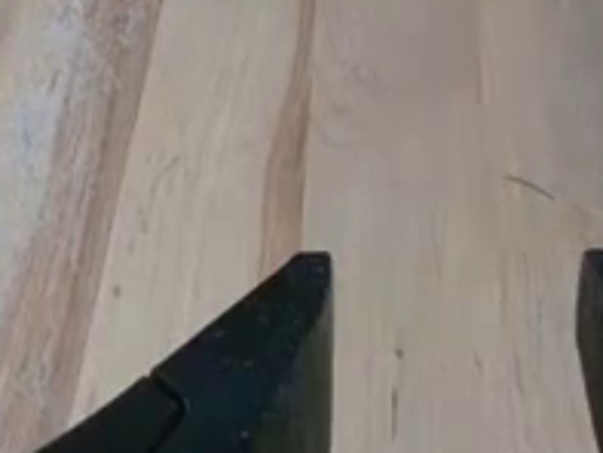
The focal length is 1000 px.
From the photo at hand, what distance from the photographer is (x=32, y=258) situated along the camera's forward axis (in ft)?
0.827

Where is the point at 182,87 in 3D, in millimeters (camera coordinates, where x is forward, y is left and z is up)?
(282, 33, 40)

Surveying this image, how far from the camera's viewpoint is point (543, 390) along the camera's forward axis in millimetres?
212

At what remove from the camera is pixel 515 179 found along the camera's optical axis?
247 mm

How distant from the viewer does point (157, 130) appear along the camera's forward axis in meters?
0.273

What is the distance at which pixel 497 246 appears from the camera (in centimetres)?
23.5

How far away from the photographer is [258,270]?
0.790 feet

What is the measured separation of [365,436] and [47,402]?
71 millimetres

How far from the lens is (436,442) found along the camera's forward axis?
0.685 feet

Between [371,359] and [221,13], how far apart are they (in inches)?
5.00

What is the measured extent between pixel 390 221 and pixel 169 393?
0.570 ft

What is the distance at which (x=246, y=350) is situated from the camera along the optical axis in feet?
0.266

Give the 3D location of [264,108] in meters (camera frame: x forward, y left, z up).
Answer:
(0.272, 0.010, 0.033)

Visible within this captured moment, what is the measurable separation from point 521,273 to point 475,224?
1.8cm

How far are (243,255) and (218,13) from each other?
0.091m

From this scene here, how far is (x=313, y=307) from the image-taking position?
0.090m

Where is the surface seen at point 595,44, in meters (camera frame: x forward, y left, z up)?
(0.271, -0.082, 0.051)
